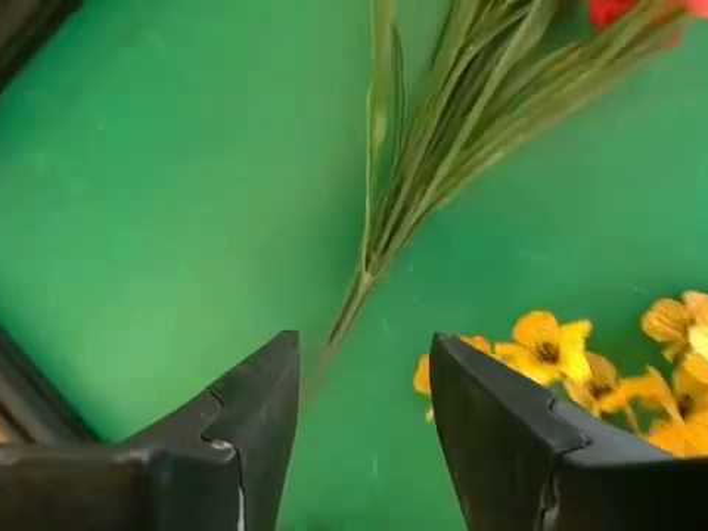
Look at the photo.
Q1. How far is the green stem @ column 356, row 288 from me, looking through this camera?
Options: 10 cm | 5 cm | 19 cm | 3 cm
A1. 19 cm

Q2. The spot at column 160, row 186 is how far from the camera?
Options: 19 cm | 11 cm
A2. 19 cm

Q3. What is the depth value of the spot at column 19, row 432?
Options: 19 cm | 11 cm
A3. 19 cm

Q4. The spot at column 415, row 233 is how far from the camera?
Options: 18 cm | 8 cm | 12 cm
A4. 18 cm

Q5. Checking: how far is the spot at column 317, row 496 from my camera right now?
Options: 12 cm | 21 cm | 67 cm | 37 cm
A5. 21 cm

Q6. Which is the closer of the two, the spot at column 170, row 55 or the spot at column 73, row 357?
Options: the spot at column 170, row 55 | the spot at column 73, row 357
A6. the spot at column 170, row 55

